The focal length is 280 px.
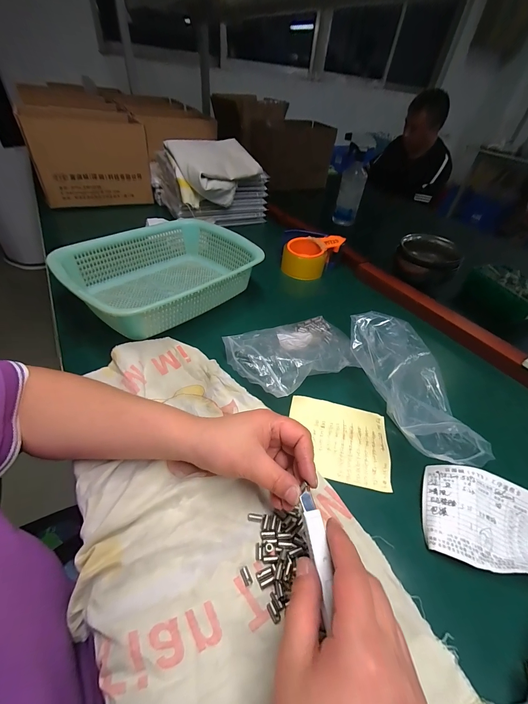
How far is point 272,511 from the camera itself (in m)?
0.27

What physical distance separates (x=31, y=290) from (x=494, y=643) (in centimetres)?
240.2

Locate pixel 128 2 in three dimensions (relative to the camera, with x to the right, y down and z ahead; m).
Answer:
(-0.512, -1.317, 1.066)

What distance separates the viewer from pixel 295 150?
1081 mm

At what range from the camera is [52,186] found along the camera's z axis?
0.72m

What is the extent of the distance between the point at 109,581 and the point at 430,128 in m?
2.01

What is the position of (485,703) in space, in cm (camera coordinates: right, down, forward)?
(15.2, 24.1, 19.4)

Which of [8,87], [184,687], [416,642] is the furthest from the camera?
[8,87]

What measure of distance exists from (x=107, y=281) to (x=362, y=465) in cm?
49.7

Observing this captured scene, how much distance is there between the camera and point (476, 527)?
0.27 metres

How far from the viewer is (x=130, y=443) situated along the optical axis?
26.5 centimetres

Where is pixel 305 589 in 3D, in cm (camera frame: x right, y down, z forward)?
(2.8, 15.8, 18.8)

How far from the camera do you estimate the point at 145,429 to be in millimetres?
261

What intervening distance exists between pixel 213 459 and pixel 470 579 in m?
0.25

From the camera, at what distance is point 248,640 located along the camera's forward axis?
0.682 ft

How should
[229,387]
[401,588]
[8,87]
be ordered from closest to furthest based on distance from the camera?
1. [401,588]
2. [229,387]
3. [8,87]

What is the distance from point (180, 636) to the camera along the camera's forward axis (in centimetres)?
20.4

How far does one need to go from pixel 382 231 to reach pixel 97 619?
1977 mm

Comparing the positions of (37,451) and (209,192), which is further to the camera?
(209,192)

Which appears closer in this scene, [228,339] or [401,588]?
[401,588]

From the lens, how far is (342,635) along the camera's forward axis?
151mm

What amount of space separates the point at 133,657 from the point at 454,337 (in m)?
0.59

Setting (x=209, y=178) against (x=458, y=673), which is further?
(x=209, y=178)
